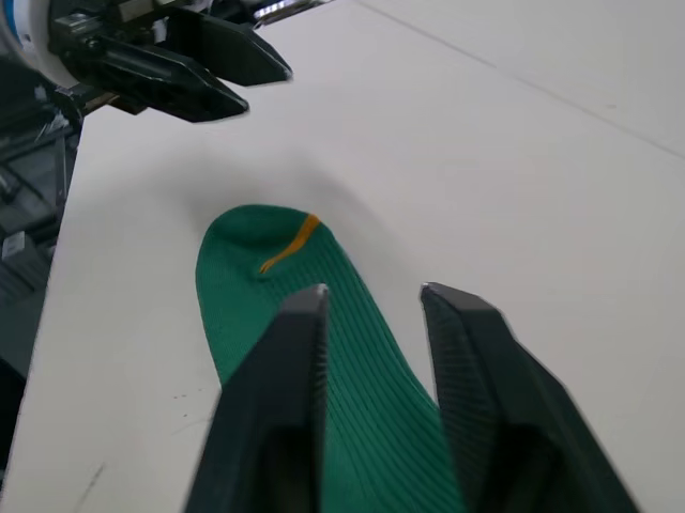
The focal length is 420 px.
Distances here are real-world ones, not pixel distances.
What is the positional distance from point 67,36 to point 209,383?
0.535 ft

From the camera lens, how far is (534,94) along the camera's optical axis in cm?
29.4

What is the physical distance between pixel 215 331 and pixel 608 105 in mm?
277

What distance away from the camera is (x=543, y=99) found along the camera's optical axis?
0.287m

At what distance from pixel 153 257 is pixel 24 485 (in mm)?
132

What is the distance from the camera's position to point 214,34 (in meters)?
0.203

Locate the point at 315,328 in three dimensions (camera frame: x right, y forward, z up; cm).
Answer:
(-0.5, 7.4, -1.3)

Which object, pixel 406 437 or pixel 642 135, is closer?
pixel 406 437

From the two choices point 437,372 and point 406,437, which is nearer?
point 437,372

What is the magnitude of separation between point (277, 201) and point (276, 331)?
209 mm

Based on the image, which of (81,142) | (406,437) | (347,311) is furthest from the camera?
(81,142)

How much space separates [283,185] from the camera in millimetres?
285

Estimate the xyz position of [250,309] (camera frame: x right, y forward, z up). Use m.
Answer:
(-0.044, 0.204, -0.027)

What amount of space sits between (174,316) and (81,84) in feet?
0.400

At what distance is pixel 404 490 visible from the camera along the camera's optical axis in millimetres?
141

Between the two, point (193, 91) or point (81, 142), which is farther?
point (81, 142)

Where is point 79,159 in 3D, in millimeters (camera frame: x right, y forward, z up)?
(-246, 387, 89)

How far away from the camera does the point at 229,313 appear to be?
20.7cm

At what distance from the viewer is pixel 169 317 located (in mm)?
225

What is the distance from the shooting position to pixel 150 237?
279 millimetres

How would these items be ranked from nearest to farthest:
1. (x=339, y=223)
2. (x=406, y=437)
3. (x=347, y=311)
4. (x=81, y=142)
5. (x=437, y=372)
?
(x=437, y=372) → (x=406, y=437) → (x=347, y=311) → (x=339, y=223) → (x=81, y=142)

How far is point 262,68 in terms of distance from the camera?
0.203 m
